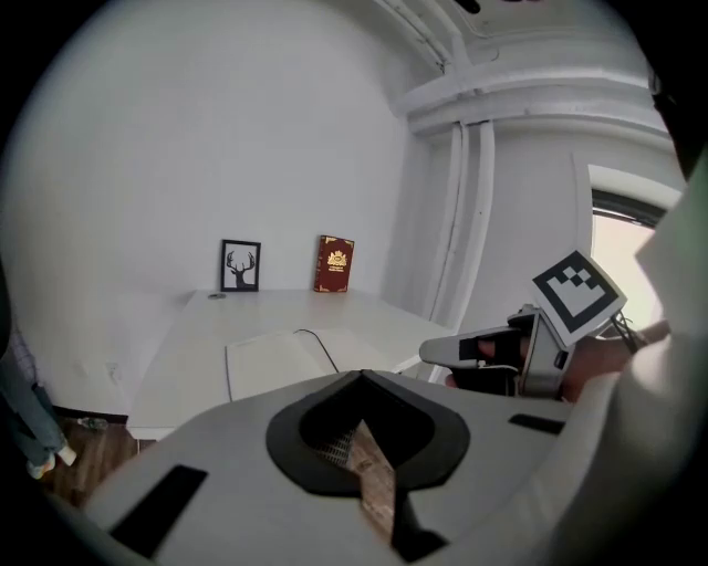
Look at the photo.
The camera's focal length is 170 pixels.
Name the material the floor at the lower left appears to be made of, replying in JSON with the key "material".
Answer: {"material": "wood"}
Distance of the notebook at (290, 355) relative to pixel (353, 290) in inches? Number only.
Answer: 26.2
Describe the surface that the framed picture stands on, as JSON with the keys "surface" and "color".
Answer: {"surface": "table", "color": "white"}
Camera-to-notebook at (290, 355) range in inches? Number only.
Answer: 11.6
What's the depth to pixel (233, 247) in inches? Number only.
Answer: 21.7
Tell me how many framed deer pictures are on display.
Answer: Just one
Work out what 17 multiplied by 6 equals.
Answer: 17 multiplied by 6 equals 102.
